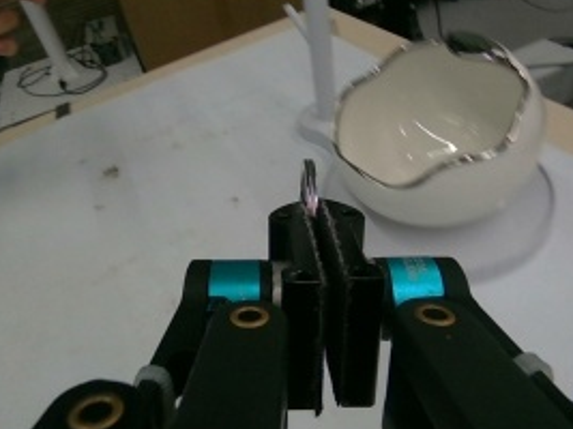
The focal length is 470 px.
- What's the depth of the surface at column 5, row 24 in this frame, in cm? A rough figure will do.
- approx. 40 centimeters
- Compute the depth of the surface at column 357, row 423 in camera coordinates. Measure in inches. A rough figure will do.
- approx. 10 inches
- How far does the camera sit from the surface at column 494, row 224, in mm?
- approx. 325 millimeters
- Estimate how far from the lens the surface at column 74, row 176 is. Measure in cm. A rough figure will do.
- approx. 49 centimeters
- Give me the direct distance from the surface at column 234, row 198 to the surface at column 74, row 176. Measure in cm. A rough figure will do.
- approx. 20 centimeters
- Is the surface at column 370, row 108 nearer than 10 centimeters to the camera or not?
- no
